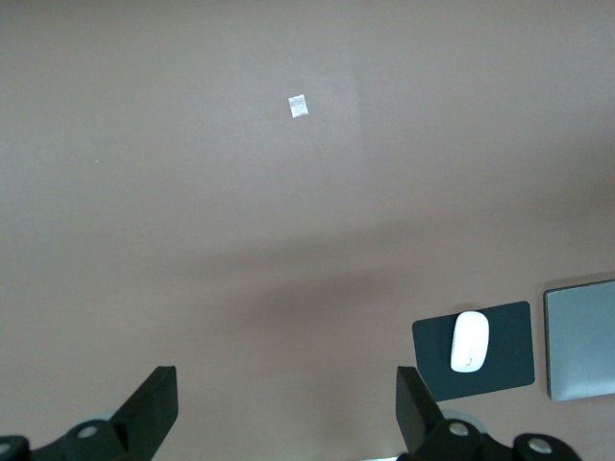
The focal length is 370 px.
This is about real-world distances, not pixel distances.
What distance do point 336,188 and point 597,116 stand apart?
16.73 inches

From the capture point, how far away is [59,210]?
0.590m

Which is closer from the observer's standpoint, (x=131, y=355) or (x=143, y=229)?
(x=143, y=229)

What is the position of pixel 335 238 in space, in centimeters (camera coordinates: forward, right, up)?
(61.0, 4.1, -0.6)

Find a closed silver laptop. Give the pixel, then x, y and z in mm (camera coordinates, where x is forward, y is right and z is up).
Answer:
(582, 338), at (649, 479, -183)

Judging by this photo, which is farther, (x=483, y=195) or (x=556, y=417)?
(x=556, y=417)

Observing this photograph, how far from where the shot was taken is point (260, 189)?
0.591m

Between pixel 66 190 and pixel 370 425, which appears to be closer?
pixel 66 190

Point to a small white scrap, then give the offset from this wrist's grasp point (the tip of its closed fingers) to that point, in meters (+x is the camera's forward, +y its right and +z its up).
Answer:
(297,107), offset (0.404, -0.010, 0.257)

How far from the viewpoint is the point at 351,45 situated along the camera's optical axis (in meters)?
0.552

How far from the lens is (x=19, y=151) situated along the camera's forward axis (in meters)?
0.571

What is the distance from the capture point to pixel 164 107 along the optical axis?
56.3cm

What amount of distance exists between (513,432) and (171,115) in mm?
819

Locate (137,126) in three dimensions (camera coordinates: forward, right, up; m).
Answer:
(0.568, -0.265, 0.166)

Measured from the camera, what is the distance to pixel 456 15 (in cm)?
54.7

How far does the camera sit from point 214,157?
58.0cm

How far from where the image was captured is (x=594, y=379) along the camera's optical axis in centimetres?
66.6

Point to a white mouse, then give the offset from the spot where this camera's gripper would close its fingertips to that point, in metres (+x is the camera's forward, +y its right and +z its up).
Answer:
[471, 342], offset (0.468, 0.285, -0.122)

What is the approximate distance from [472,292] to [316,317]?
10.60 inches
